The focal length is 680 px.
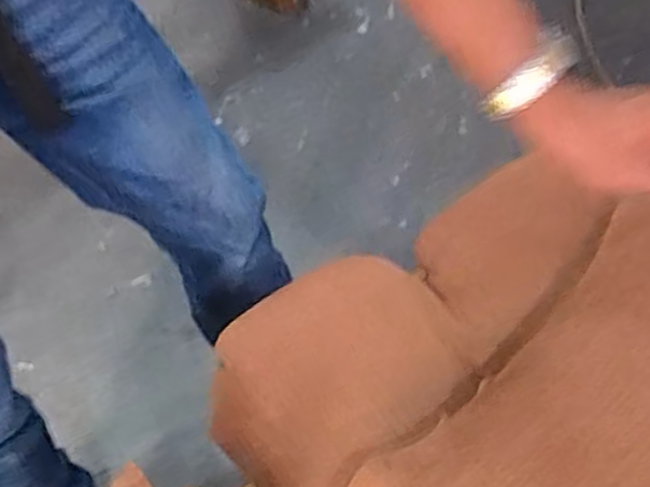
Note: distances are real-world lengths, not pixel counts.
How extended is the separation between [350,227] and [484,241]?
1.897 ft

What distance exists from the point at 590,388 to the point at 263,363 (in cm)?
29.7

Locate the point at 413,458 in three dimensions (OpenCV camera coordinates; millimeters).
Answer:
(63, 152, 452)

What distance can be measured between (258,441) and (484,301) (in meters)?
0.240

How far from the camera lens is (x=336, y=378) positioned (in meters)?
0.599

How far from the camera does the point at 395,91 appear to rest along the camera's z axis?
1.422 meters

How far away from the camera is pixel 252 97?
147.4cm

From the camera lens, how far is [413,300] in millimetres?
644

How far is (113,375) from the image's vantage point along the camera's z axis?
1.163 meters

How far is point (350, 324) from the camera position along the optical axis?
2.103ft

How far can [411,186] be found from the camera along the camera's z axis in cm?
125.5

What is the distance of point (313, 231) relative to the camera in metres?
1.247

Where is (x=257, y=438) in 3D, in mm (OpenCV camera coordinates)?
(-56, 169, 570)

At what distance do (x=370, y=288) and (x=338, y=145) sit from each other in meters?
0.743

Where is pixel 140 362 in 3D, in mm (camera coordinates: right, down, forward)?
(-303, 210, 1166)

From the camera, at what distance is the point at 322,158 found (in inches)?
53.70

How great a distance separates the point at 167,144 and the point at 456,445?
1.164 feet

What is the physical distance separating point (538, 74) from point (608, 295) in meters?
0.168
